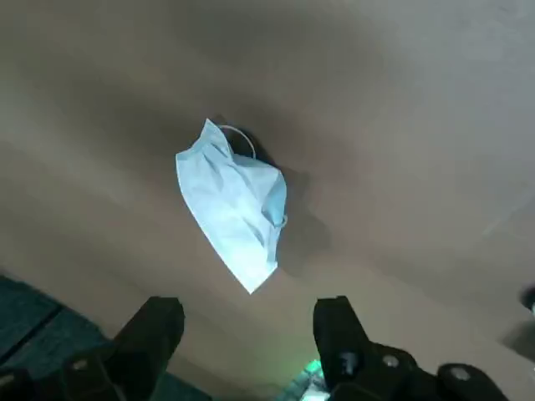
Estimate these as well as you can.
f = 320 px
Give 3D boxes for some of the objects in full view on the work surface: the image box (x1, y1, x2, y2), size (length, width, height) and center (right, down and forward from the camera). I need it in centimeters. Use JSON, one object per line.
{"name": "blue surgical face mask", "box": [176, 119, 287, 293], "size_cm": [14.0, 12.0, 5.6], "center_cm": [-3.5, -0.1, 31.7]}

